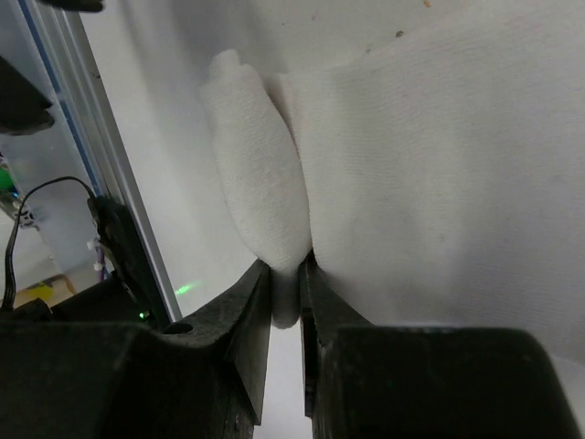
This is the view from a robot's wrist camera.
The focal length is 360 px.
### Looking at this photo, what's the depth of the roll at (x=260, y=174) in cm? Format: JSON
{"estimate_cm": 12.3}

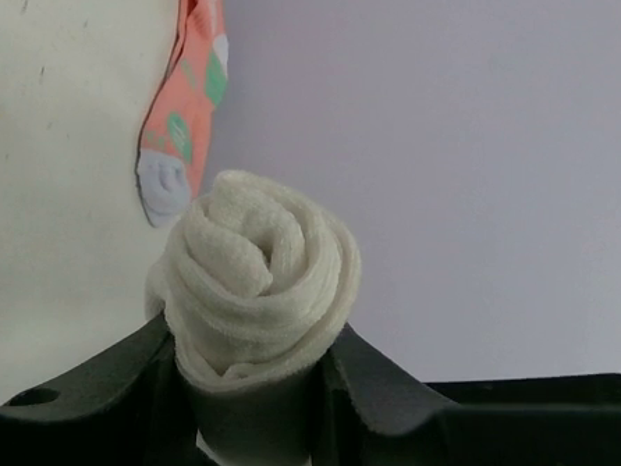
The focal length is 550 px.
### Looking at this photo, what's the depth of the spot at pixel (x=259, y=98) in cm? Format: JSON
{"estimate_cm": 60.2}

